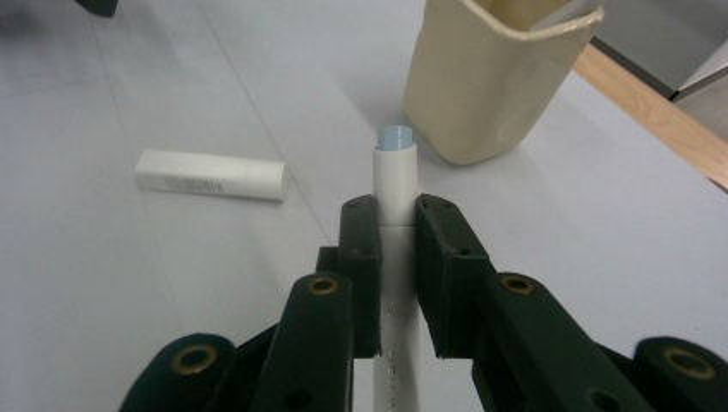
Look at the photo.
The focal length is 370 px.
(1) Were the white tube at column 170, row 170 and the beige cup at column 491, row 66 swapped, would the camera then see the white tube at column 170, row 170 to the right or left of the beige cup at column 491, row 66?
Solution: right
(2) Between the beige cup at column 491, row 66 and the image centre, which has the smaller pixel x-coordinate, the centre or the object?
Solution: the centre
